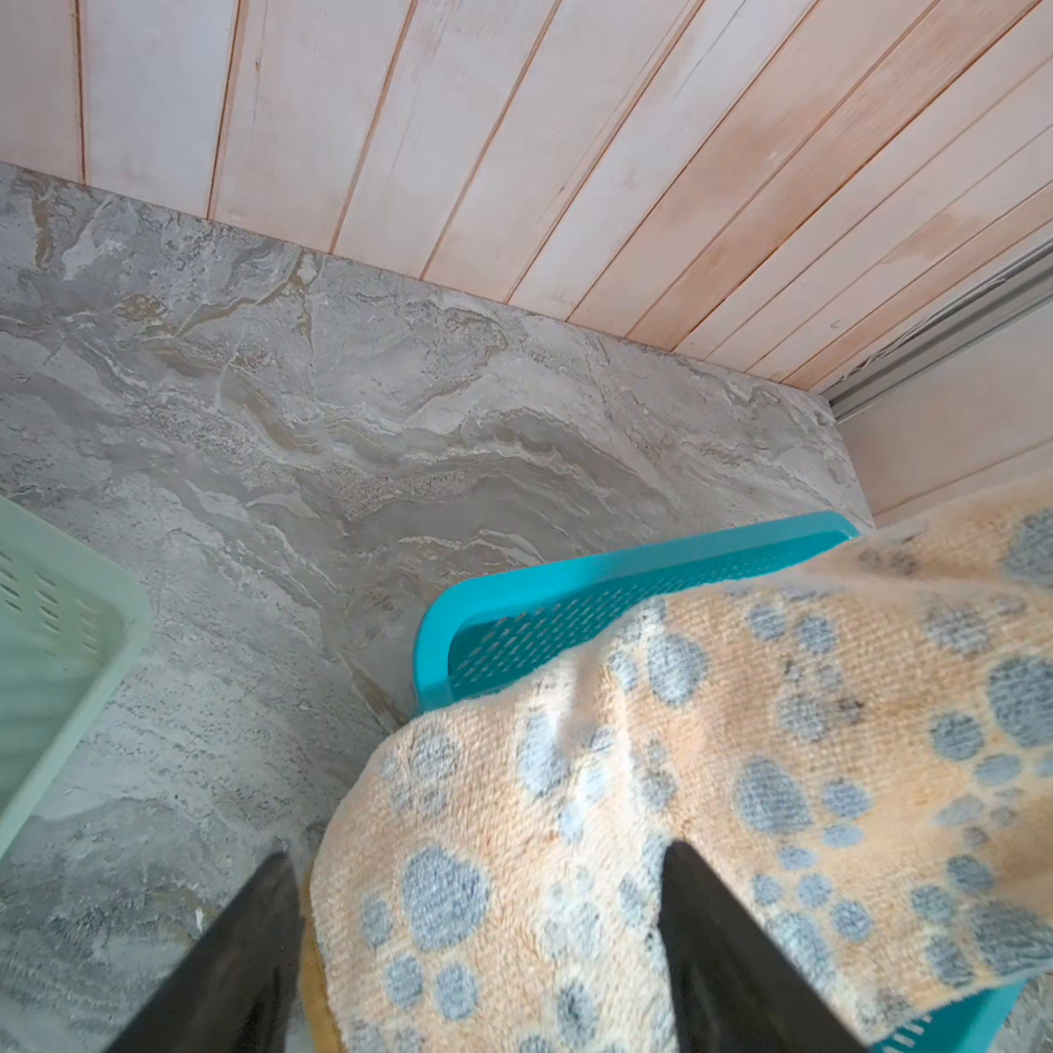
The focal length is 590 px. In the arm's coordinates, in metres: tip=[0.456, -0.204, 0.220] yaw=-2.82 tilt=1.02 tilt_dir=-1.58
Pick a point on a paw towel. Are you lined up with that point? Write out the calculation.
Paw towel: at (839, 777)
Going straight down, the gripper lands at: (249, 873)
Offset right in the image: about 0.163 m
Offset up in the image: about 0.026 m
Image right, in the arm's axes = (cos(yaw), sin(yaw)) = (cos(-2.82), sin(-2.82)) = (-0.949, -0.316)
Image up, in the arm's axes = (-sin(yaw), cos(yaw)) = (0.316, -0.949)
Move = offset right * image right + offset up * image up = 0.163 * (-0.949, -0.316) + 0.026 * (0.316, -0.949) = (-0.146, -0.076) m
New position = tip + move = (0.456, -0.204) + (-0.146, -0.076) = (0.310, -0.280) m
Length of the move = sqrt((-0.146)^2 + (-0.076)^2) = 0.165 m
Lined up (within 0.02 m)? 0.165 >= 0.02, so no
